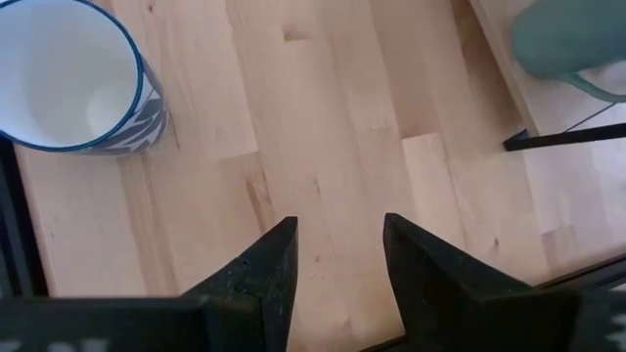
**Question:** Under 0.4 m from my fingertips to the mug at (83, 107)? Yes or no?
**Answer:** Yes

